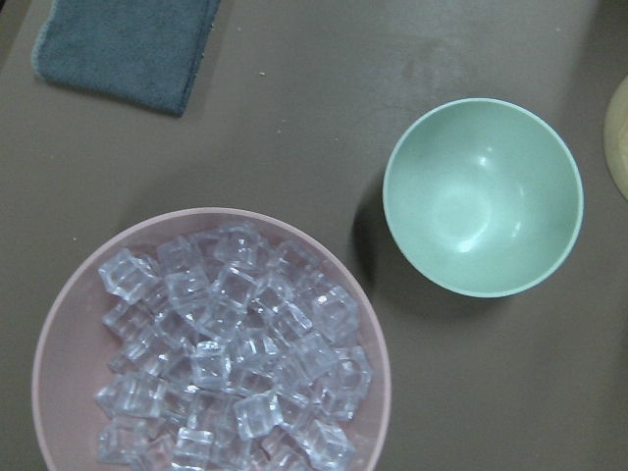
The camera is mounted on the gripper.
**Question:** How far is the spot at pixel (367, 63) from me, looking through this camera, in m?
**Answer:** ~0.371 meters.

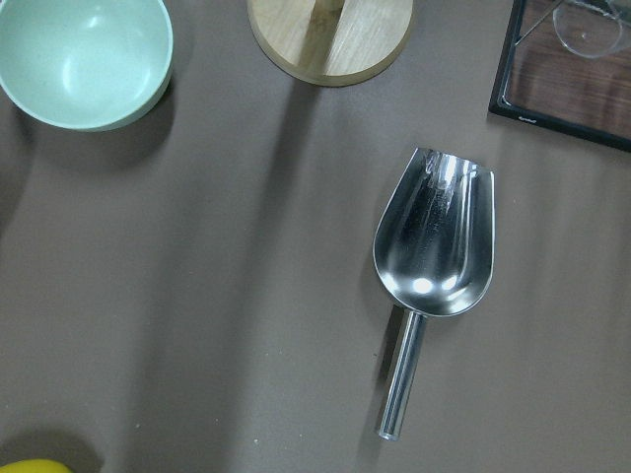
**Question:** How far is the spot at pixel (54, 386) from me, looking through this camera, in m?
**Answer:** ~0.370 meters.

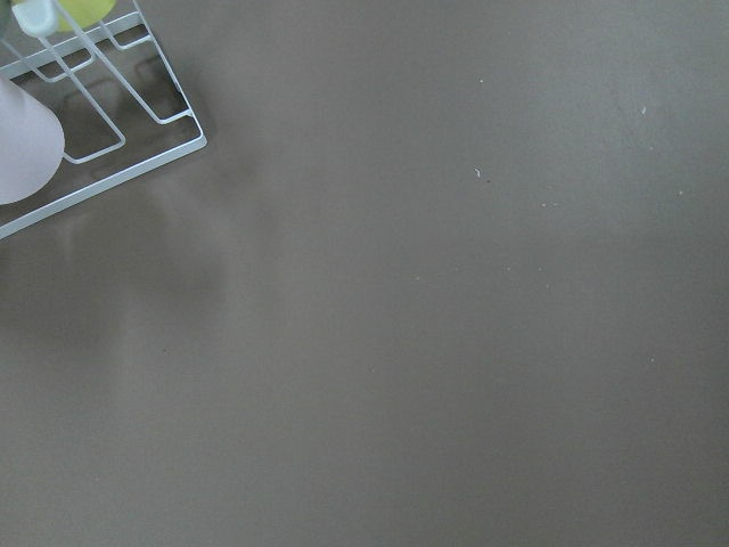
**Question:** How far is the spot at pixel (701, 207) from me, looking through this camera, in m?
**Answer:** ~0.450 meters.

